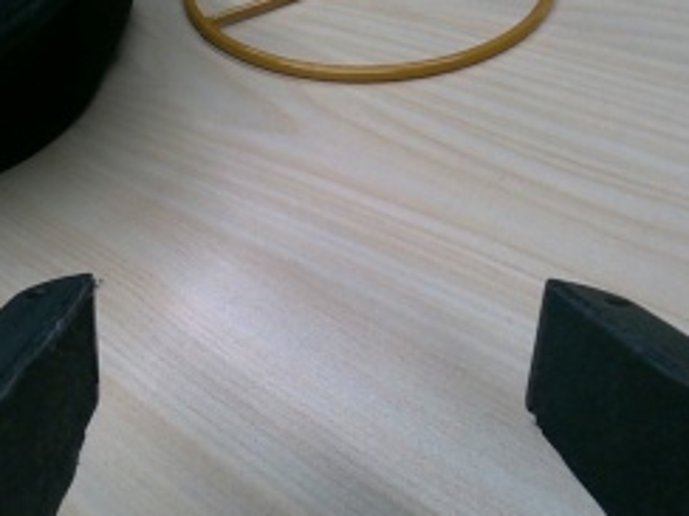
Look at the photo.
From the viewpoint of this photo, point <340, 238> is 18.1 centimeters away.
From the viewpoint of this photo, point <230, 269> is 17.2 centimeters away.
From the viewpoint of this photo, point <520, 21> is 25.1 centimeters away.
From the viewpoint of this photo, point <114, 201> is 18.8 centimeters away.
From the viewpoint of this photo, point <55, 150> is 20.3 centimeters away.
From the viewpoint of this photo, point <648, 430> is 7.7 centimeters away.
